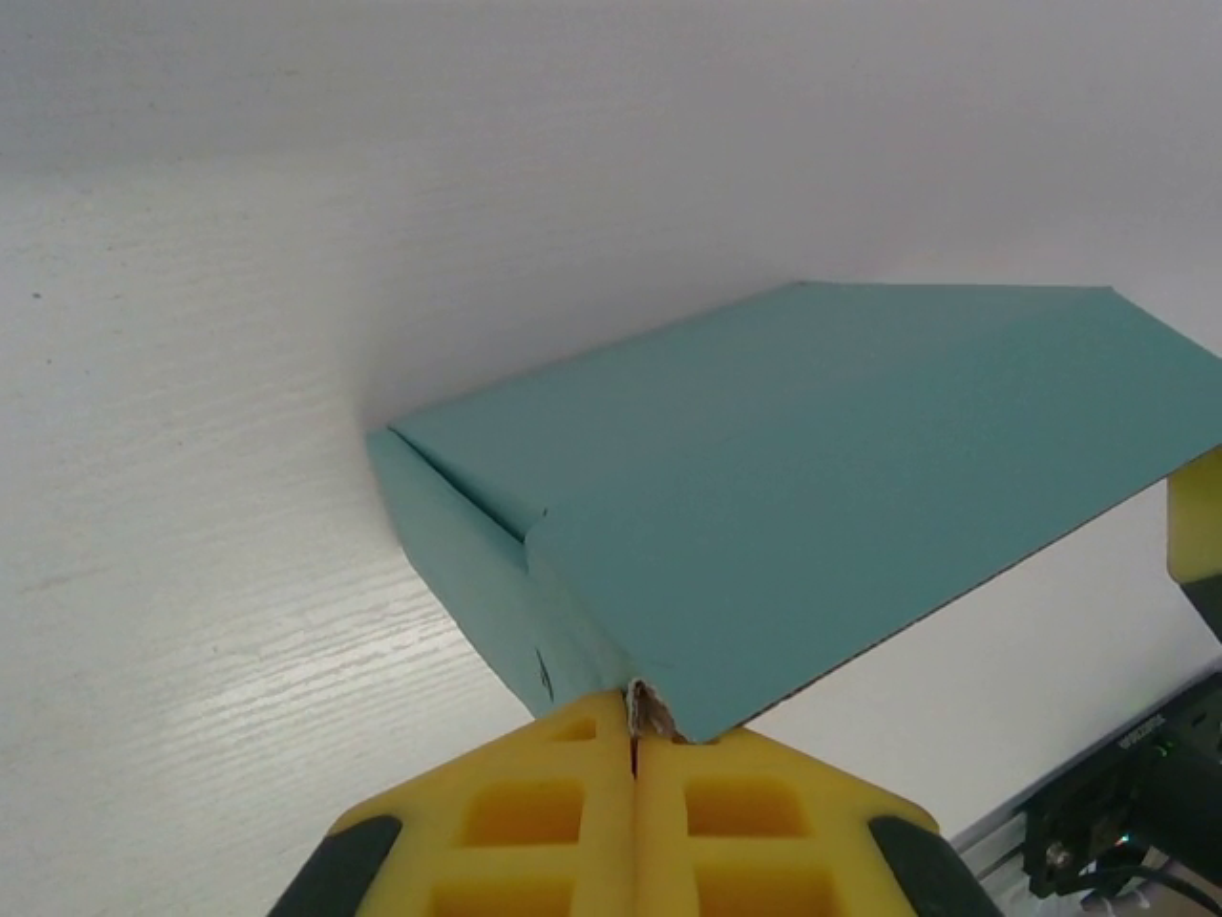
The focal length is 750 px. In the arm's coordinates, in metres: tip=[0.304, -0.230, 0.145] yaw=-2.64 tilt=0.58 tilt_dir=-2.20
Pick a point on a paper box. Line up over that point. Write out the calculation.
Paper box: pixel (715, 505)
Spot straight below the gripper: (420, 539)
Gap right in the image ~ 0.022 m
Gap up in the image ~ 0.023 m
Image right, in the arm's axes = (cos(yaw), sin(yaw)) = (cos(-2.64), sin(-2.64)) = (-0.877, -0.481)
Image up, in the arm's axes = (-sin(yaw), cos(yaw)) = (0.481, -0.877)
Move = gap right * image right + gap up * image up = 0.022 * (-0.877, -0.481) + 0.023 * (0.481, -0.877) = (-0.008, -0.031) m
New position = tip + move = (0.304, -0.230) + (-0.008, -0.031) = (0.296, -0.261) m
Length of the move = sqrt((-0.008)**2 + (-0.031)**2) = 0.032 m
Lined up before the move (within 0.02 m)? 0.032 >= 0.02, so no
